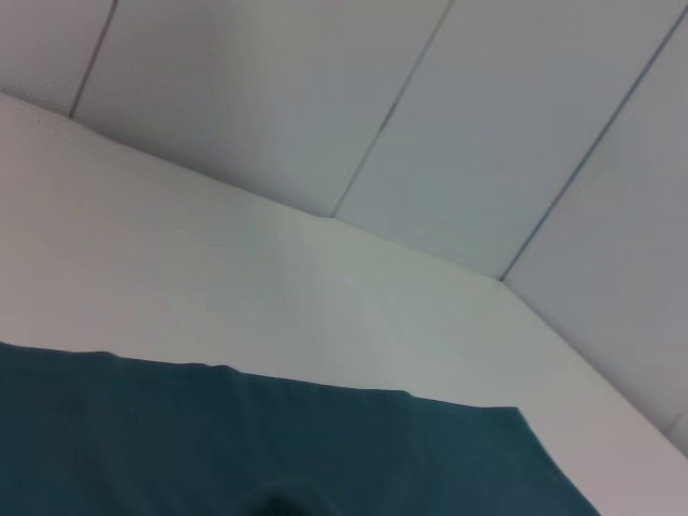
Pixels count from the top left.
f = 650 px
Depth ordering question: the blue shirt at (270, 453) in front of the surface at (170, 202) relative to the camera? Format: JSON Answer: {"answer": true}
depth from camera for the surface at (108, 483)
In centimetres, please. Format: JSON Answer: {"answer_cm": 35.0}
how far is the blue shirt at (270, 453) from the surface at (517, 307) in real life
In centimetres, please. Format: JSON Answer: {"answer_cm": 75.1}
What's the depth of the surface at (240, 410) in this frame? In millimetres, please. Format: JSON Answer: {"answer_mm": 461}
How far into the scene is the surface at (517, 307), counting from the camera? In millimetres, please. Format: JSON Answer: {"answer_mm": 1101}
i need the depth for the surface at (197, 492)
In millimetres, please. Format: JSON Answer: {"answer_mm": 376}
